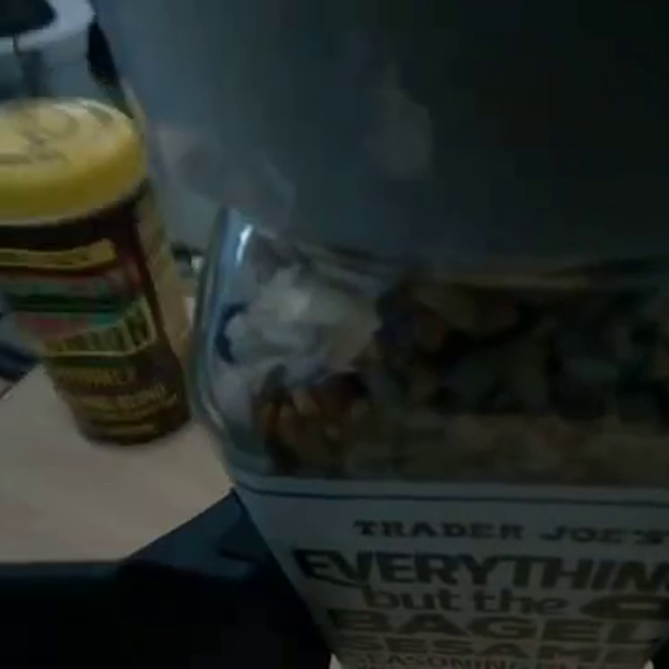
check: width of the yellow-lidded jar seen at x=36, y=164 < 6 centimeters? yes
What size is the yellow-lidded jar seen at x=36, y=164 along its longest edge? No need to be exact. 11 centimeters
Guess how far the yellow-lidded jar seen at x=36, y=164 is from the lens. No need to be exact. 14 centimeters
